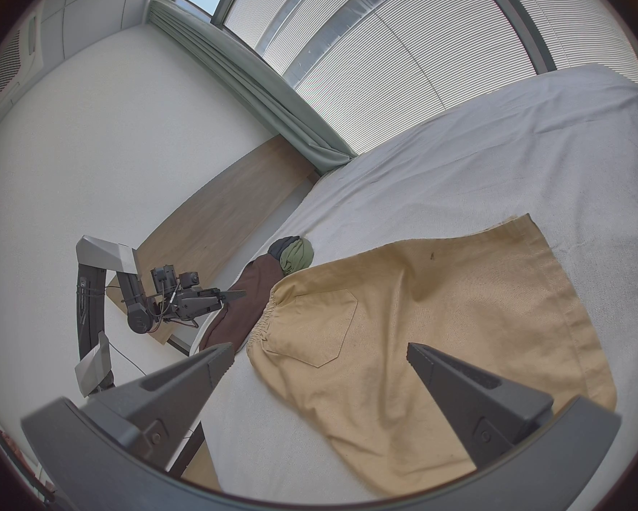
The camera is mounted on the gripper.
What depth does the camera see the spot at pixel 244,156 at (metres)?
The camera is 1.073 metres from the spot at pixel 244,156.

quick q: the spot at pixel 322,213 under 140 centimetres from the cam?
yes

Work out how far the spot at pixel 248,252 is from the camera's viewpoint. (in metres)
1.027 metres, roughly.

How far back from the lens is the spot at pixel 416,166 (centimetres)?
I'd estimate 45.8 centimetres.

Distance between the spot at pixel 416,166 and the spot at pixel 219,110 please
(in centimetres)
Roughly 137.2 centimetres in a straight line.

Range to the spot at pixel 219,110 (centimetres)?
It's roughly 101.9 centimetres from the lens.

